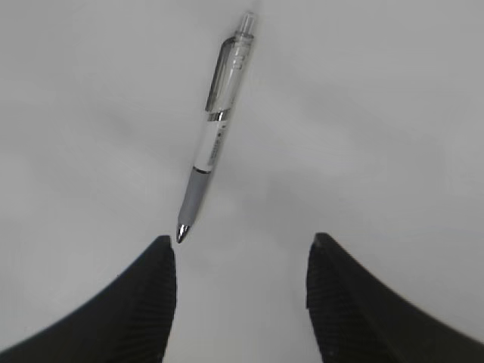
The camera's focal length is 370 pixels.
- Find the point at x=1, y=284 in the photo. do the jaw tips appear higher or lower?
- higher
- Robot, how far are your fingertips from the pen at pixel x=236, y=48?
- approx. 134 millimeters
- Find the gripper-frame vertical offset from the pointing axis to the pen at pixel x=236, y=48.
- up: 47 millimeters
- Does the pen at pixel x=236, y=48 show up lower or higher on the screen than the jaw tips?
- higher
